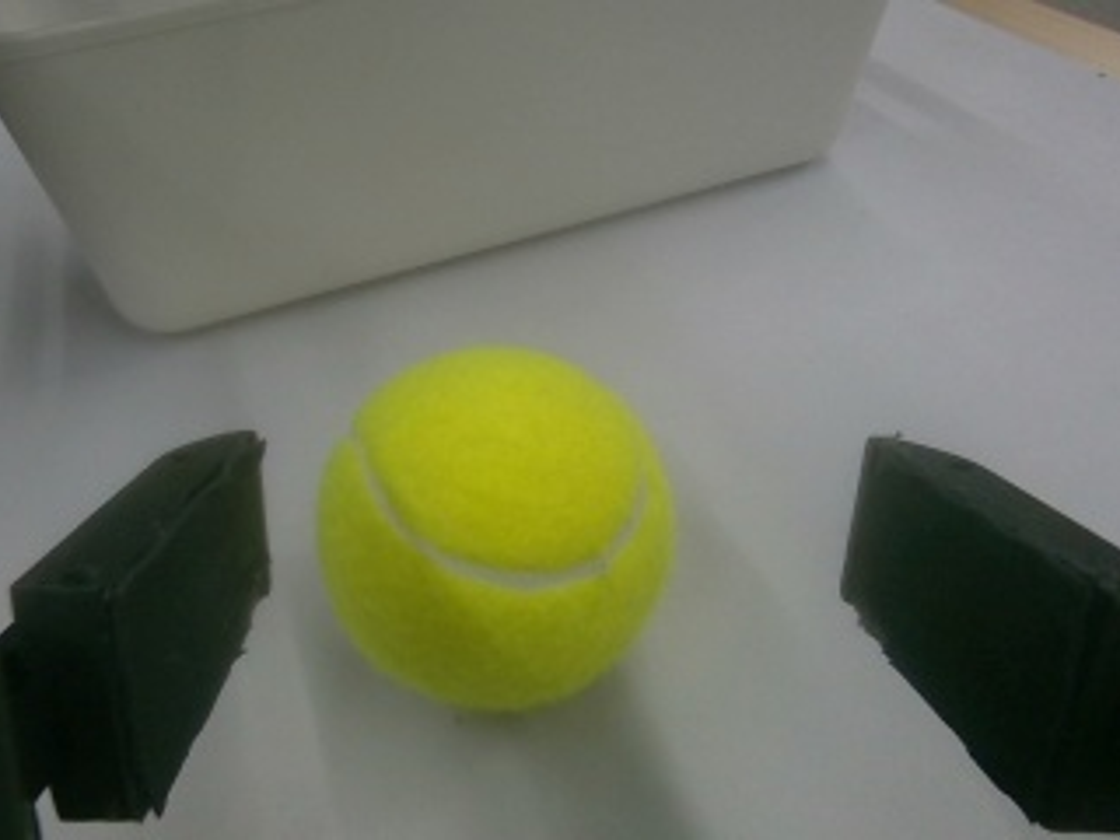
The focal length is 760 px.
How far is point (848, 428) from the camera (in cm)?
20.0
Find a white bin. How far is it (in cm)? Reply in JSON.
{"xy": [281, 148], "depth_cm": 20.2}
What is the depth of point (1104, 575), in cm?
6.4
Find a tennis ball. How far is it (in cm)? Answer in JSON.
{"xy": [495, 505], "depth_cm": 11.4}
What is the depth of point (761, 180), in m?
0.282
